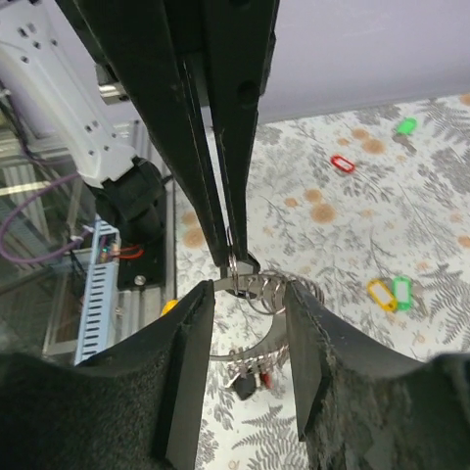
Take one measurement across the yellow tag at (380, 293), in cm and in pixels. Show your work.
Real span ≈ 4.8 cm
Edge pixels: (369, 282), (395, 308)
Span in the image = √((395 − 369)² + (308 − 282)²) = 37 px
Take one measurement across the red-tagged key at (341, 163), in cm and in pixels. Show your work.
Real span ≈ 4.4 cm
Edge pixels: (332, 157), (353, 170)
Span in the image = √((353 − 332)² + (170 − 157)²) = 25 px
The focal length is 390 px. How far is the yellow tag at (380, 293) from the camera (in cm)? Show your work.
Depth = focal length × real span / span in the image = 390 × 4.8 / 37 = 50.6 cm
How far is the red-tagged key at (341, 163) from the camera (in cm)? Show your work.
Depth = focal length × real span / span in the image = 390 × 4.4 / 25 = 68.6 cm
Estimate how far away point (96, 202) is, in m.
0.498
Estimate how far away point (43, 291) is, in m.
0.566
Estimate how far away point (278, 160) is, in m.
0.681
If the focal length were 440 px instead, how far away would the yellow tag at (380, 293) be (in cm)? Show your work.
Depth = focal length × real span / span in the image = 440 × 4.8 / 37 = 57.1 cm
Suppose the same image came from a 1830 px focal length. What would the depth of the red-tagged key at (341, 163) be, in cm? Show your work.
Depth = focal length × real span / span in the image = 1830 × 4.4 / 25 = 322.1 cm
